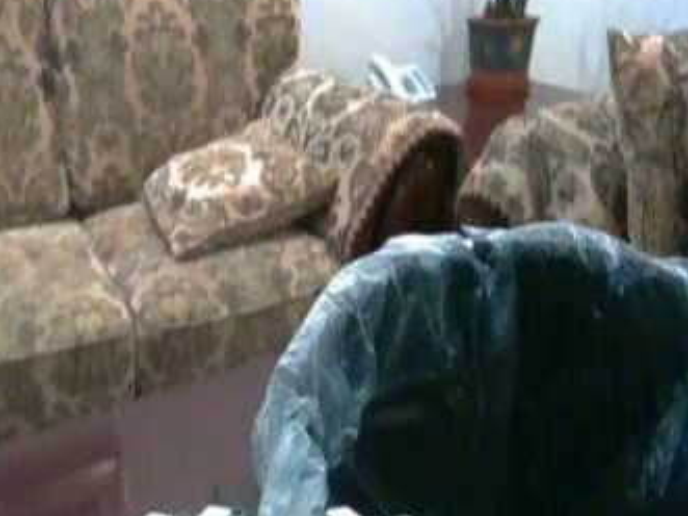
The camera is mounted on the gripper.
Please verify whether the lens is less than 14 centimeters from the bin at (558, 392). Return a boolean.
False
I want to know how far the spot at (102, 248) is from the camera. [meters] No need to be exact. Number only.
1.64
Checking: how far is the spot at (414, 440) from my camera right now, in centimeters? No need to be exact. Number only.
29
